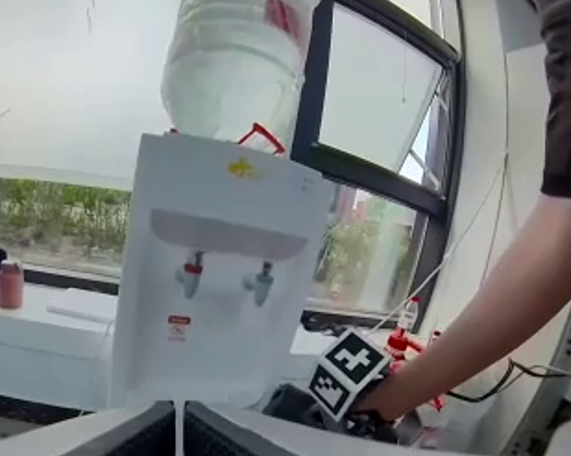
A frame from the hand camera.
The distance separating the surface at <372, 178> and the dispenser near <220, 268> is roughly 105.5 cm.
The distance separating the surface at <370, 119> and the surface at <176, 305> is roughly 122.5 cm.
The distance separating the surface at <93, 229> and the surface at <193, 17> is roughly 81.2 cm.
